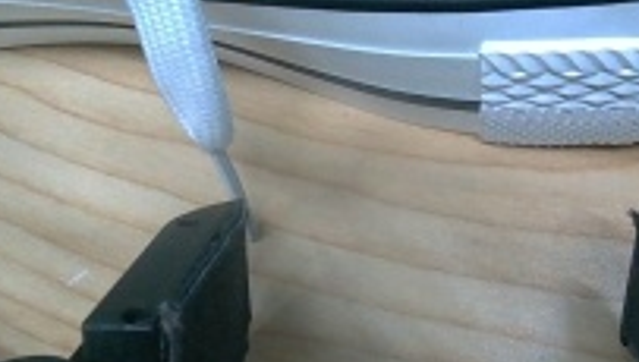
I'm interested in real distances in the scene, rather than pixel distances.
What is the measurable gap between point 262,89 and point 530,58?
0.055 m

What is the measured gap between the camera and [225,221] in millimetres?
86

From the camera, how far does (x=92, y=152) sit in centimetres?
13.0

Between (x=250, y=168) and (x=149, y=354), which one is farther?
(x=250, y=168)

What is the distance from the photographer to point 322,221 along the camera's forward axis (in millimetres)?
118

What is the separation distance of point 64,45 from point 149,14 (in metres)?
0.066

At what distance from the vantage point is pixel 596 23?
3.67 inches

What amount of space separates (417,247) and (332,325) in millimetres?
19

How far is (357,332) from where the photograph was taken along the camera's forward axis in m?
0.107

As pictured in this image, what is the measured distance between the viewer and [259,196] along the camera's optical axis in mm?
122

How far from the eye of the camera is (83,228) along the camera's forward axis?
12.2 cm

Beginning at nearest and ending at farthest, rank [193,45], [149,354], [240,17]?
[149,354] → [193,45] → [240,17]

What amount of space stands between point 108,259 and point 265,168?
1.22 inches

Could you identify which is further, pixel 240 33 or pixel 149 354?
pixel 240 33

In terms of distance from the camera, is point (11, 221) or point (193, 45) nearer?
point (193, 45)

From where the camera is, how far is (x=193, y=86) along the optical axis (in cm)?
9.1

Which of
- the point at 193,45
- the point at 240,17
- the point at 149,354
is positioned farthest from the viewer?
the point at 240,17

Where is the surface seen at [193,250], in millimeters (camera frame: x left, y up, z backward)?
(14, -8, -80)

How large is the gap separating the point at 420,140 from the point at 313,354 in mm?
44

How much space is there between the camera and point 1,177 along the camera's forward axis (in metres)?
0.129

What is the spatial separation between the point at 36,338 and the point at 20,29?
0.190ft

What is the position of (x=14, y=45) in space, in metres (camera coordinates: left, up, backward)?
(0.059, 0.026, -0.139)

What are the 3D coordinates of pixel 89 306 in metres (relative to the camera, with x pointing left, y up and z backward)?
(0.038, -0.021, -0.114)
